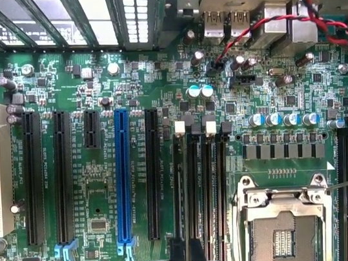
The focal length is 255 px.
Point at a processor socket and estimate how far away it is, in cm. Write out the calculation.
Pixel: (284, 237)
Edges: (233, 236), (332, 233)
Span in the image = √((332 - 233)² + (236 - 233)²) = 99 px
Real span ≈ 7.7 cm
Distance = focal length · real span / span in the image = 255 · 7.7 / 99 = 19.8 cm
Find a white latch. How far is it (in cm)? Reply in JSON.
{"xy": [180, 128], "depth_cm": 16.3}
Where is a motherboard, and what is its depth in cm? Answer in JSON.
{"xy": [101, 211], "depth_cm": 18.0}
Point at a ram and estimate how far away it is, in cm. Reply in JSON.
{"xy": [185, 198], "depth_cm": 18.0}
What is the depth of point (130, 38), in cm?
15.9
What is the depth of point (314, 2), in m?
0.16
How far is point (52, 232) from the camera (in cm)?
17.7
